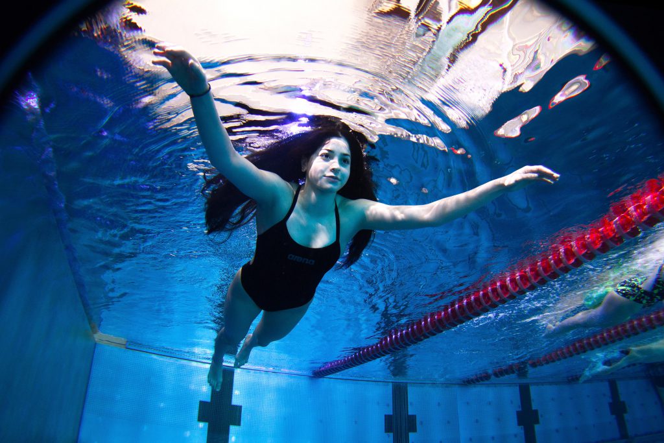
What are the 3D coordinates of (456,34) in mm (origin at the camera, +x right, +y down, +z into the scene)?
(978, -1469, 2789)

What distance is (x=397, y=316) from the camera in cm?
845

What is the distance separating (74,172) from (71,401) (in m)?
5.85

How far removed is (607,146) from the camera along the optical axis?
3852 mm

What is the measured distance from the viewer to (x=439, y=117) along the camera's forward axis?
11.6ft

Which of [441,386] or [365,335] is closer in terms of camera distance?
[365,335]

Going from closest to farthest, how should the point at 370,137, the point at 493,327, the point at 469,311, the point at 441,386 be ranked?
the point at 370,137
the point at 469,311
the point at 493,327
the point at 441,386

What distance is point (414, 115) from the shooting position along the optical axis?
11.7 ft

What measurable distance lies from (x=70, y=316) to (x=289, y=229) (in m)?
6.37

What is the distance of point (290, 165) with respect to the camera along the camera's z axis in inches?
137

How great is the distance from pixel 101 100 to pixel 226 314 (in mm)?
2554

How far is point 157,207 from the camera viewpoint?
517 cm

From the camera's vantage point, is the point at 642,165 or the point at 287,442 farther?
the point at 287,442

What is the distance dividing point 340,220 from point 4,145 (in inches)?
124

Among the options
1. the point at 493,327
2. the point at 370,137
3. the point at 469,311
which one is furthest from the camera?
the point at 493,327

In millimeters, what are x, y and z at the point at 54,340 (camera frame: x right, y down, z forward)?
(-4428, 1901, 5672)

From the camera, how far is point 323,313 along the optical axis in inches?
339

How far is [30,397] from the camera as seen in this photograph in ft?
15.8

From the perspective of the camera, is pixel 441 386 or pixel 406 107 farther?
pixel 441 386

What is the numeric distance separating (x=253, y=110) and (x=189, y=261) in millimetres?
4076

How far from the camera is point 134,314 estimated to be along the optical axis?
9289mm

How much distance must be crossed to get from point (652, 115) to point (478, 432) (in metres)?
14.1

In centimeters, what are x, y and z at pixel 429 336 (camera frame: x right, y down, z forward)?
(221, 260, 807)
